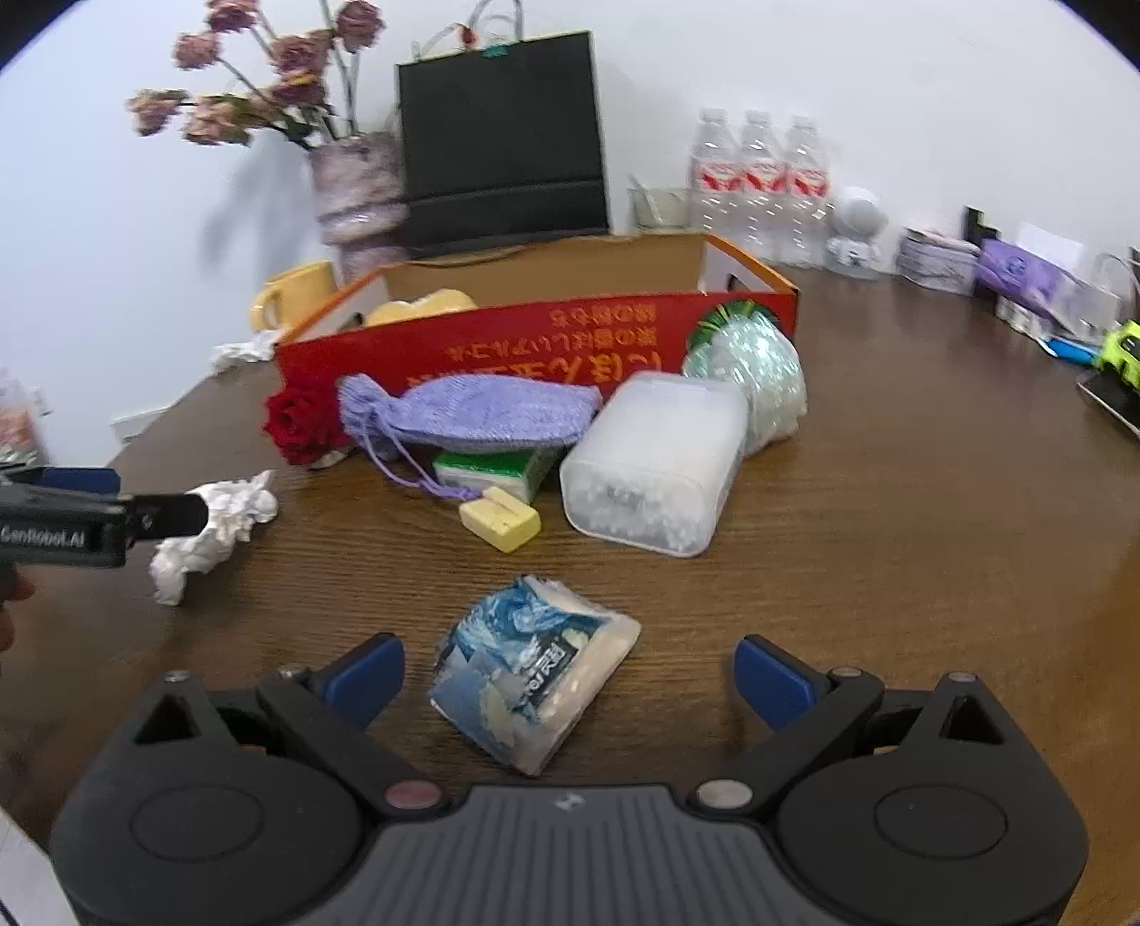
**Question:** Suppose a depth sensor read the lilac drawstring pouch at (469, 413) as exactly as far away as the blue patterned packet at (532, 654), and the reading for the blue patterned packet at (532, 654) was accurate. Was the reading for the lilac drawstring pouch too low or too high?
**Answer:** too low

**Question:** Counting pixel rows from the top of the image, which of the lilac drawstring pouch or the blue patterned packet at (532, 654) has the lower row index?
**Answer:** the lilac drawstring pouch

